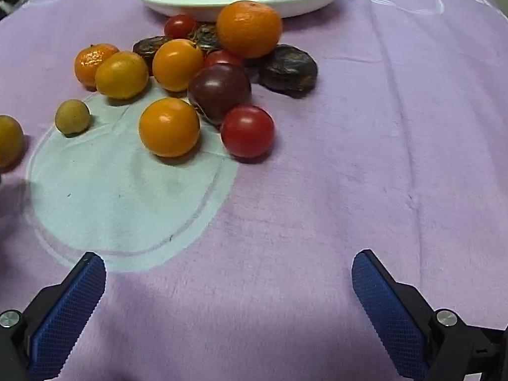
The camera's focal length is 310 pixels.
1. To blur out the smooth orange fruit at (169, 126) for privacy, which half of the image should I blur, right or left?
Left.
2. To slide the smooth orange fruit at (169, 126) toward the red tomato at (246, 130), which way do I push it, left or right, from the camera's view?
Right.
